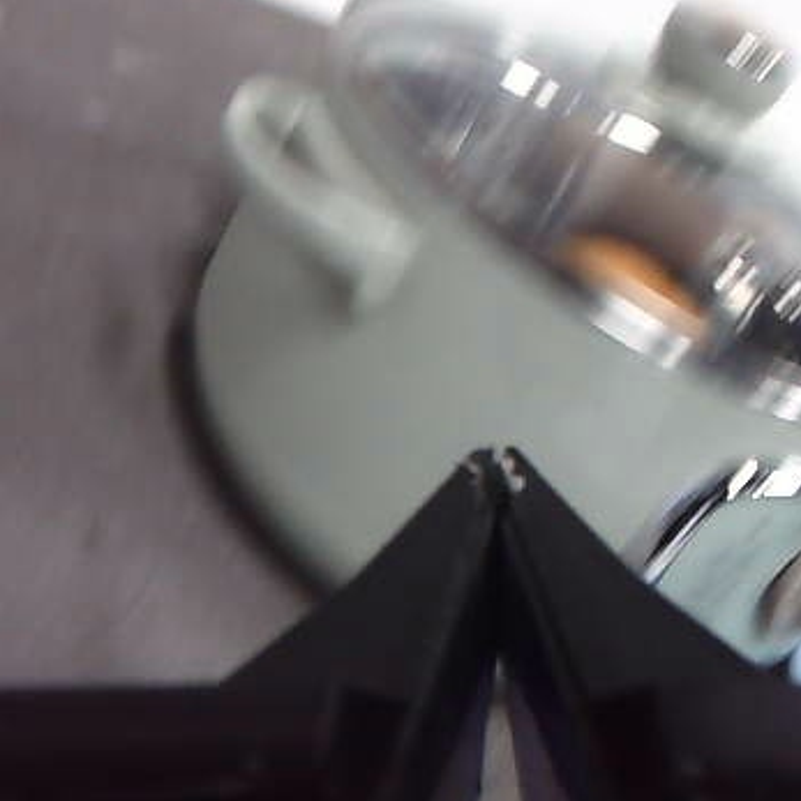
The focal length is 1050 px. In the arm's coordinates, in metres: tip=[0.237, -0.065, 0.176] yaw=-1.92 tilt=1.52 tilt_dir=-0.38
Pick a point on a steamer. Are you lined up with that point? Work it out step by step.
Steamer: pixel (502, 409)
Where the gripper would land if it went straight down: below the picture
Offset right in the picture ≈ 0.031 m
Offset up in the picture ≈ 0.121 m
Picture right, in the arm's axes = (cos(yaw), sin(yaw)) = (cos(-1.92), sin(-1.92)) = (-0.342, -0.940)
Picture up, in the arm's axes = (-sin(yaw), cos(yaw)) = (0.940, -0.342)
Move = offset right * picture right + offset up * picture up = 0.031 * (-0.342, -0.940) + 0.121 * (0.940, -0.342) = (0.103, -0.071) m
Goal = tip + move = (0.237, -0.065) + (0.103, -0.071) = (0.340, -0.136) m
Distance to move = sqrt(0.103^2 + (-0.071)^2) = 0.125 m
Lined up (within 0.02 m)? 0.125 >= 0.02, so no
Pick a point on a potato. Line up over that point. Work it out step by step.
Potato: pixel (629, 264)
Where the gripper would land if it went straight down: below the picture
Offset right in the picture ≈ 0.083 m
Offset up in the picture ≈ 0.252 m
Picture right, in the arm's axes = (cos(yaw), sin(yaw)) = (cos(-1.92), sin(-1.92)) = (-0.342, -0.940)
Picture up, in the arm's axes = (-sin(yaw), cos(yaw)) = (0.940, -0.342)
Move = offset right * picture right + offset up * picture up = 0.083 * (-0.342, -0.940) + 0.252 * (0.940, -0.342) = (0.208, -0.164) m
Goal = tip + move = (0.237, -0.065) + (0.208, -0.164) = (0.445, -0.229) m
Distance to move = sqrt(0.208^2 + (-0.164)^2) = 0.265 m
Already lined up (within 0.02 m)? 0.265 >= 0.02, so no
